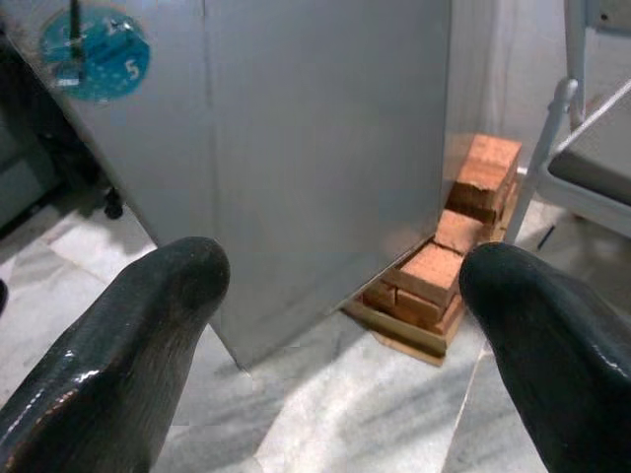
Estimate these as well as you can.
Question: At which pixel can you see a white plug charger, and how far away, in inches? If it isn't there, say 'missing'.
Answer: missing

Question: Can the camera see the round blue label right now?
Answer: yes

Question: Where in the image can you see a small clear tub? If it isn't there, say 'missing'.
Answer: missing

